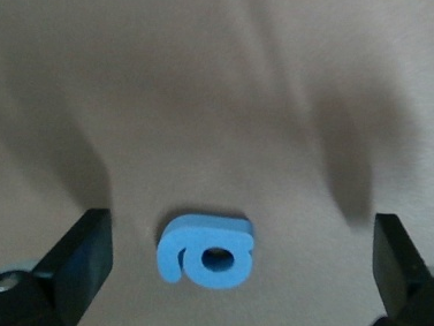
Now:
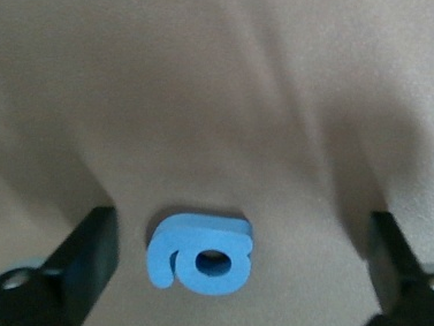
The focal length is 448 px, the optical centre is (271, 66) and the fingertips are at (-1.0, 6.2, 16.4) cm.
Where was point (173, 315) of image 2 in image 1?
[181, 307]
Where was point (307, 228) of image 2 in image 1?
[304, 227]
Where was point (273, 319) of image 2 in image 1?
[273, 311]
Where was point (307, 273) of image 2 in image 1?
[305, 268]
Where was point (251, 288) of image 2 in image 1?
[253, 282]
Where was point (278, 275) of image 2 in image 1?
[277, 270]
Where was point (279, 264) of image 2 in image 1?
[278, 260]
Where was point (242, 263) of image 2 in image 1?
[244, 259]
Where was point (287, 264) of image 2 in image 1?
[285, 260]
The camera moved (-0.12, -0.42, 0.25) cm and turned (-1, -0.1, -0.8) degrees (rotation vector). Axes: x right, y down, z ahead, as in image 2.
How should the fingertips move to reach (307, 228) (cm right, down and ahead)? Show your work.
Same point in image 1: (304, 227)
Lens distortion: small
Without the rotation = (304, 227) rotated by (1, 0.1, 0.8) degrees = (302, 219)
Shift in y = 219 − 228 = -9 px, too small to triangulate
Depth ≈ 14.6 cm
Right of the camera = (x − centre x) × depth / focal length = (307 − 271) × 14.6 / 448 = 1.2 cm
Down from the camera = (y − centre y) × depth / focal length = (228 − 66) × 14.6 / 448 = 5.3 cm
From the fingertips = (right, down, depth) − fingertips = (1.2, 5.3, 14.6) − (-1.0, 6.2, 16.4) = (2.2, -0.9, -1.8) cm
Between the fingers? maybe
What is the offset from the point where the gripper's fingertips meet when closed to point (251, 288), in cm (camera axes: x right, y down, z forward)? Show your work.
Same point in image 1: (253, 282)
Lens distortion: small
Without the rotation = (253, 282) rotated by (1, 0.1, 0.8) degrees = (251, 272)
Shift in y = 272 − 288 = -16 px
Pixels from centre = 272 − 66 = 206 px
Depth = (focal length × move down − pixels from centre × move ahead) / shift = (448 × (-0.42) − 206 × 0.25) / (-16) = (-188.16 − 51.5) / (-16) = -239.66 / (-16) = 15.0 cm
Right of the camera = (x − centre x) × depth / focal length = (251 − 271) × 15.0 / 448 = -0.7 cm
Down from the camera = (y − centre y) × depth / focal length = (288 − 66) × 15.0 / 448 = 7.4 cm
From the fingertips = (right, down, depth) − fingertips = (-0.7, 7.4, 15.0) − (-1.0, 6.2, 16.4) = (0.3, 1.2, -1.4) cm
Between the fingers? maybe
